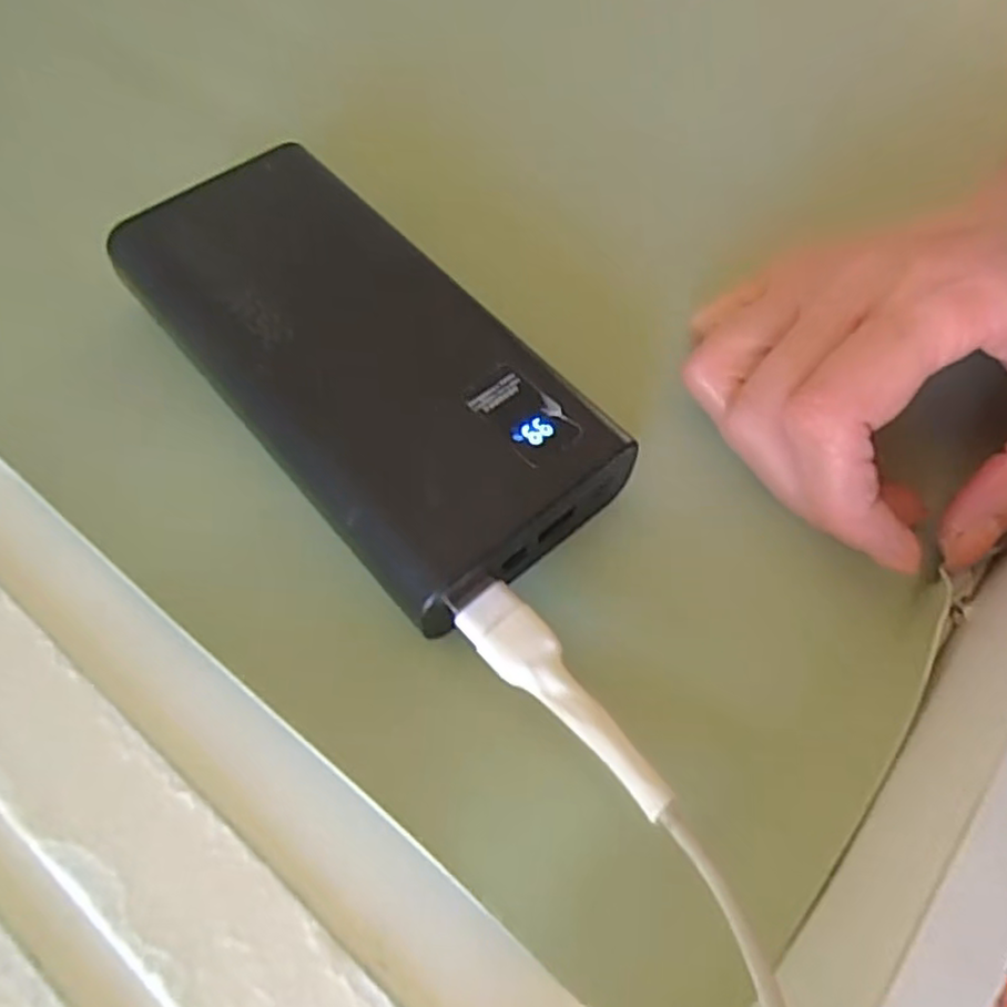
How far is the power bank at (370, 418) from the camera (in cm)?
19.9
